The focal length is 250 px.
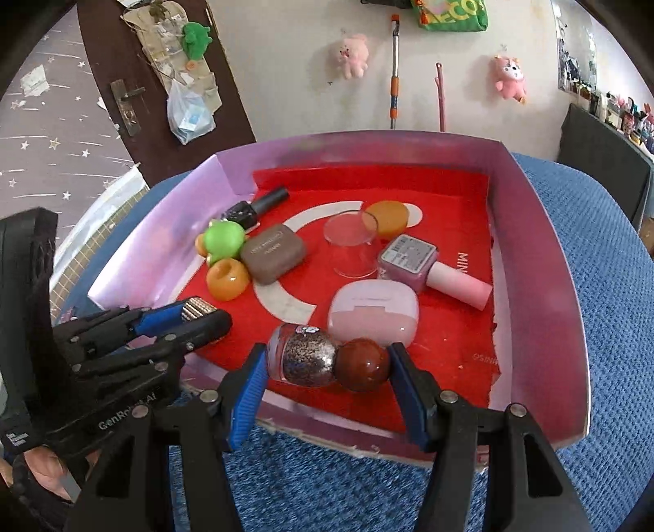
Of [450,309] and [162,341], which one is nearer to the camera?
[162,341]

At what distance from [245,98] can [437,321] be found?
1.56m

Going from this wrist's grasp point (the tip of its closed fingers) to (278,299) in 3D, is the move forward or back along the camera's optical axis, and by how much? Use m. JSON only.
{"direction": "forward", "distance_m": 0.055}

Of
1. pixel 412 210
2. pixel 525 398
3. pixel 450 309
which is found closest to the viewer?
pixel 525 398

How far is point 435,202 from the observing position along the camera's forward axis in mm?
207

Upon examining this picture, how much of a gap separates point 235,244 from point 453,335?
184mm

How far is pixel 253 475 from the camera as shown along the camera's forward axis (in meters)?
0.11

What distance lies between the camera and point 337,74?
917 millimetres

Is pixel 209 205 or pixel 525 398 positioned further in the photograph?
pixel 209 205

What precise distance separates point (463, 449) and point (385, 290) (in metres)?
0.10

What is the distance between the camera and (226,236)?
20.4cm

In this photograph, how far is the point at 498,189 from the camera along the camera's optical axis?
0.17m

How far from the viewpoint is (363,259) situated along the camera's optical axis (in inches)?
6.72

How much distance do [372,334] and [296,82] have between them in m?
1.40

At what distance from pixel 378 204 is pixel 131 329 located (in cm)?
21.8

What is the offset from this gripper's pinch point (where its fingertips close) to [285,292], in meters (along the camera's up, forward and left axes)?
(0.030, 0.057, 0.033)

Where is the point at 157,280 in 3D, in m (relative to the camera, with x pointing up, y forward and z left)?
(0.004, 0.217, 0.177)

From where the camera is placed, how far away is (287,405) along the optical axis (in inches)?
5.24

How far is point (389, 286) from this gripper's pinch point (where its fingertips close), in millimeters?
51

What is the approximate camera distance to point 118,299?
174 mm

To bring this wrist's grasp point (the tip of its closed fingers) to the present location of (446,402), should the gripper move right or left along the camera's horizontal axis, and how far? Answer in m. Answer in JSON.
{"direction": "right", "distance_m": 0.039}

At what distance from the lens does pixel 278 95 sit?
42.13 inches

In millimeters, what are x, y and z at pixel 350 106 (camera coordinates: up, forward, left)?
(917, 1053, -116)

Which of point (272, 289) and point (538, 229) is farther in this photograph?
point (272, 289)

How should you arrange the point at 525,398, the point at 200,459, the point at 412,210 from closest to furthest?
the point at 200,459
the point at 525,398
the point at 412,210

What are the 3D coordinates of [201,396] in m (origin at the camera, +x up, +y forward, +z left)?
(-0.040, 0.074, 0.045)

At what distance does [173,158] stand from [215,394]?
3.605 ft
